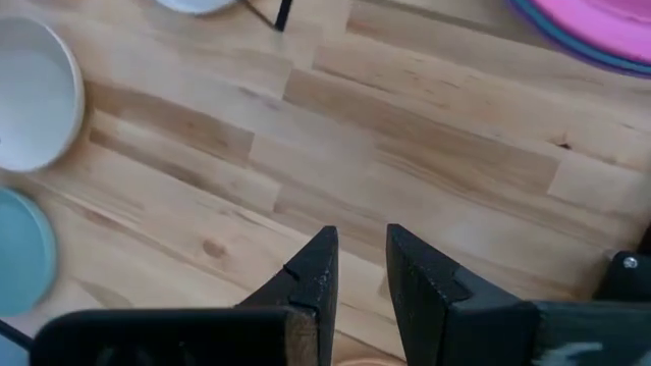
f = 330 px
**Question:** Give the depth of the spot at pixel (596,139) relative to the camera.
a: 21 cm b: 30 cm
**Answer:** b

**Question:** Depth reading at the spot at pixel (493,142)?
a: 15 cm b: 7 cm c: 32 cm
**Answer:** c

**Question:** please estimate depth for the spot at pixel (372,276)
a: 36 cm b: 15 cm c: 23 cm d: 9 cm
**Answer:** a

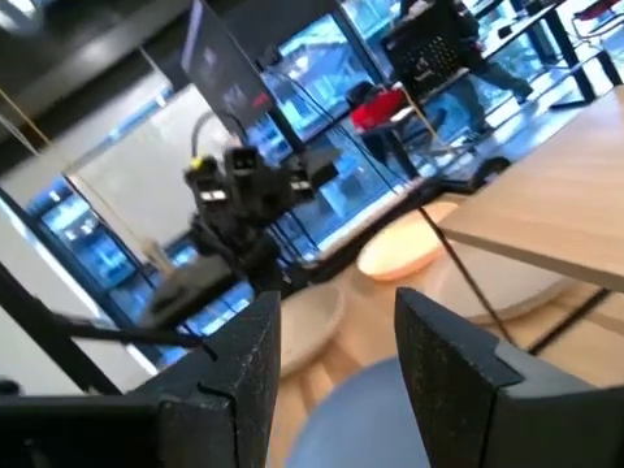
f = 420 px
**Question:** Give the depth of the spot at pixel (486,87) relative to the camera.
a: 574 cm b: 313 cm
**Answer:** b

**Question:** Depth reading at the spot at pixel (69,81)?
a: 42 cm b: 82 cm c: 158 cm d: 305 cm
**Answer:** d

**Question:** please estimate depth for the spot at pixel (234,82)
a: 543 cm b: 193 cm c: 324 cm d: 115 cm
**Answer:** d

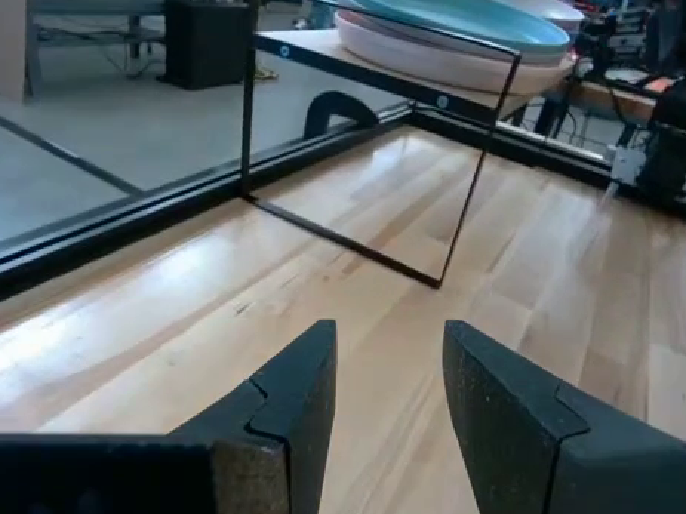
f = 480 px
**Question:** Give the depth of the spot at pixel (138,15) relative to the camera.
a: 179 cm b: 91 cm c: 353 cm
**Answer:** c

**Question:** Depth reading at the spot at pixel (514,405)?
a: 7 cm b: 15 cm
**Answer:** a

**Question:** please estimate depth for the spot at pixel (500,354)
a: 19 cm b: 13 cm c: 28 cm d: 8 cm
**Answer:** d

